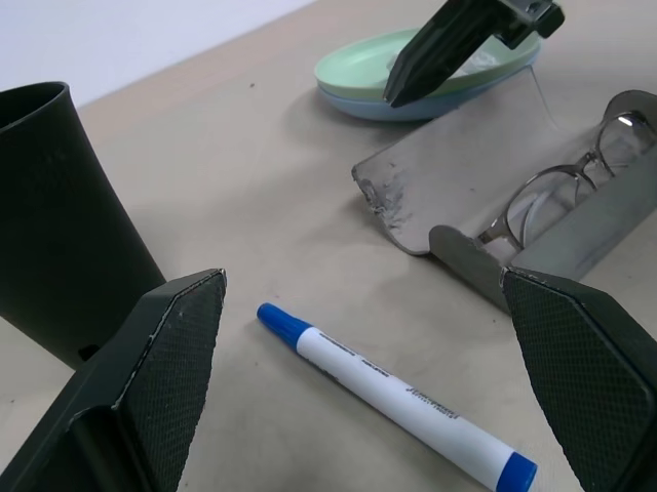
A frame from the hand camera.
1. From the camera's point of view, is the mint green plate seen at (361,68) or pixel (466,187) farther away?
The more distant is the mint green plate seen at (361,68).
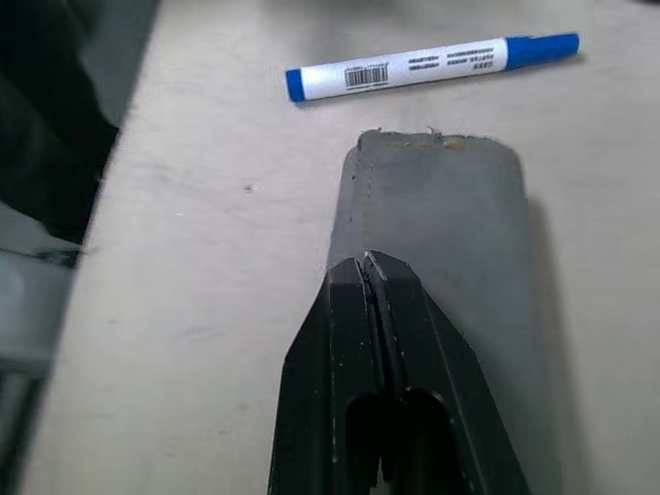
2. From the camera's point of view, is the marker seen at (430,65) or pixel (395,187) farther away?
The more distant is the marker seen at (430,65).
